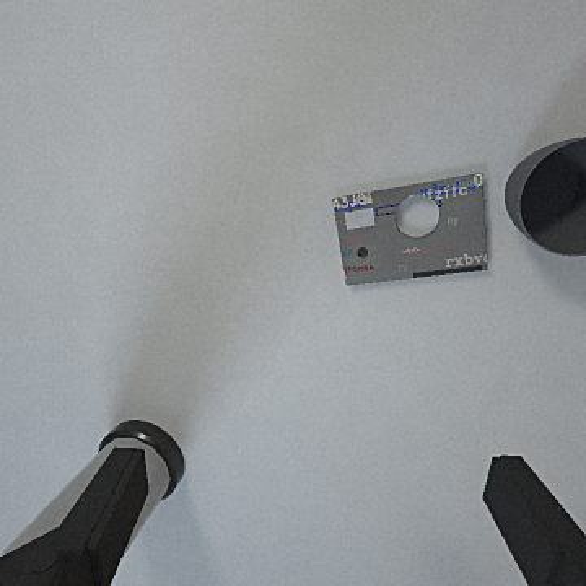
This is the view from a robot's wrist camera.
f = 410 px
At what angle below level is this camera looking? Approximately 67°
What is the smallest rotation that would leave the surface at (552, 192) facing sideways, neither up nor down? Approximately 90°
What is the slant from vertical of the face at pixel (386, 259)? Approximately 90°
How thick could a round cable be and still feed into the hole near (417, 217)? Approximately 31 millimeters
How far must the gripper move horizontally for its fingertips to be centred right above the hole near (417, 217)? Approximately 58 millimeters
